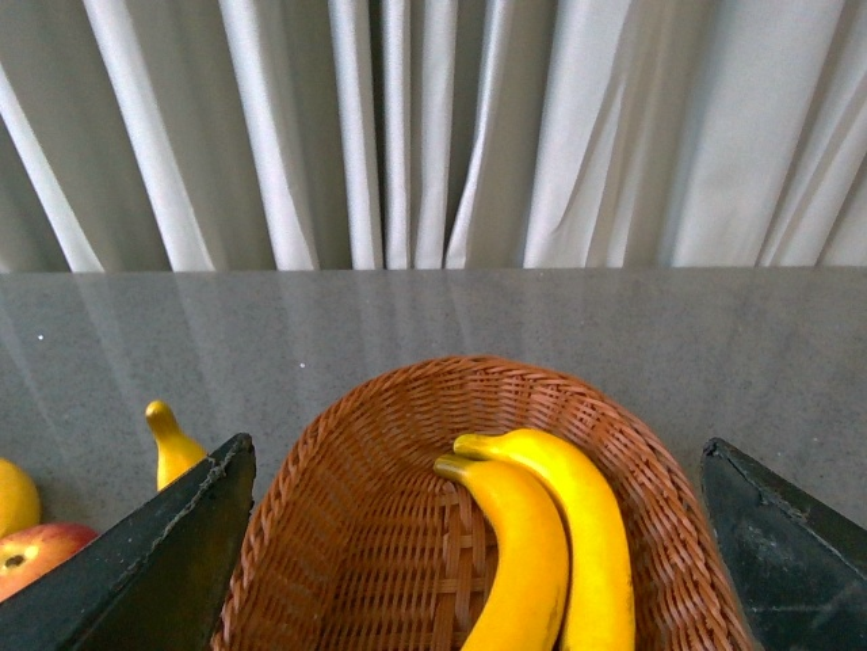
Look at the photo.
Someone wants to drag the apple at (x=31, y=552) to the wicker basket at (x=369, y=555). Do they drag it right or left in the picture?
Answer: right
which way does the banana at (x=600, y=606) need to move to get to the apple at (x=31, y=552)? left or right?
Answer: left
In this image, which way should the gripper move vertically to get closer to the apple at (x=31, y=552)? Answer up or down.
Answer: down
